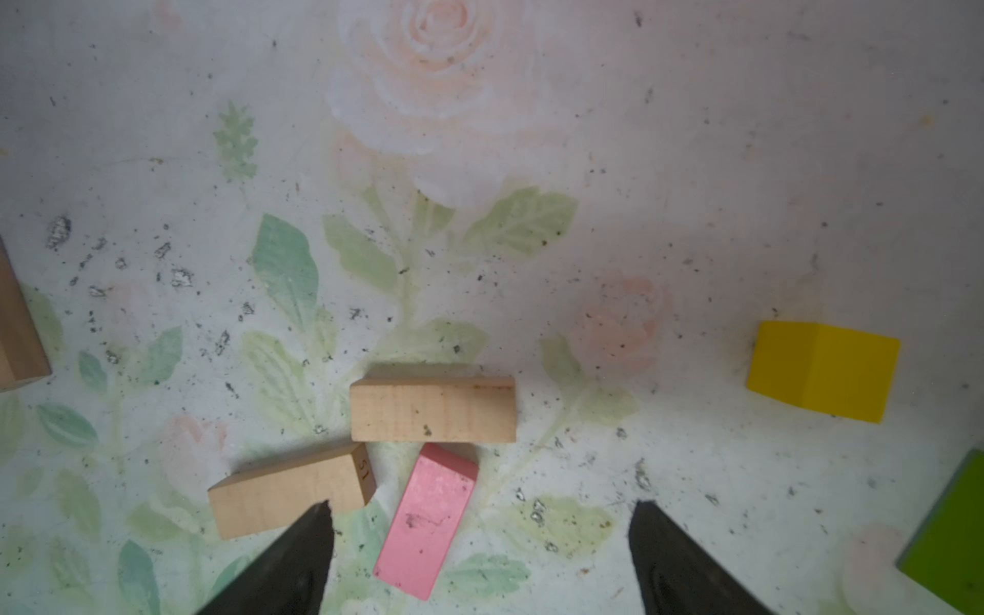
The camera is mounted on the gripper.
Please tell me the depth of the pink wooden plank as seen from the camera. 15.9 cm or so.
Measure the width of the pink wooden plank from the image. 2.9 cm or so.
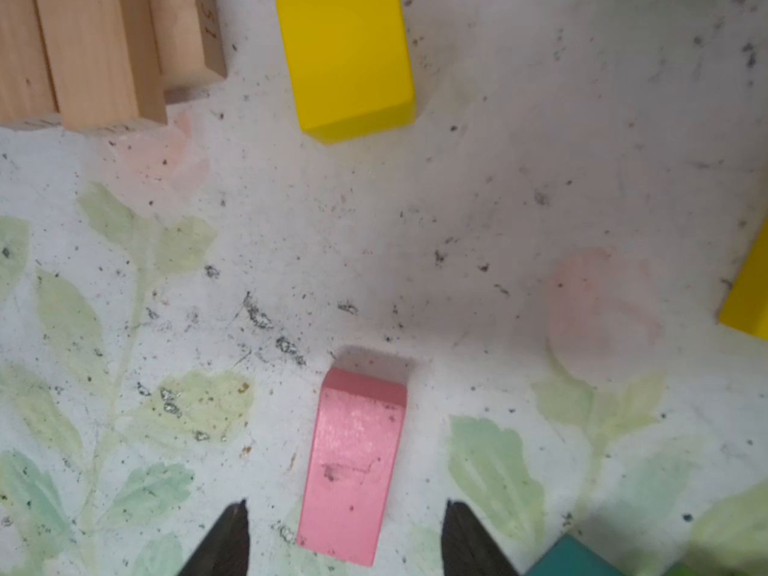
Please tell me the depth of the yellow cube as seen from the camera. 9.8 cm or so.
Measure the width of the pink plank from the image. 2.8 cm or so.
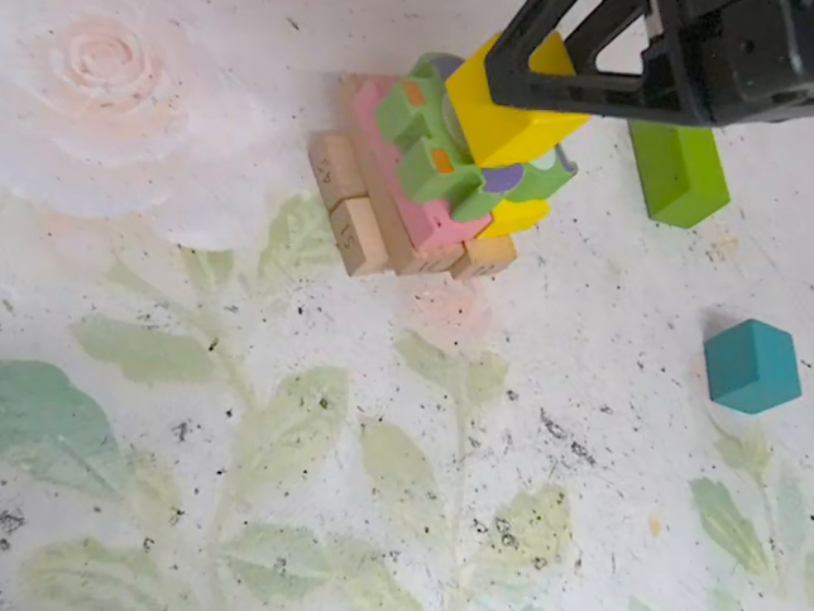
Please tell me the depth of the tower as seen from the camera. 29.2 cm or so.
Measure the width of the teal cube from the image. 4.2 cm or so.
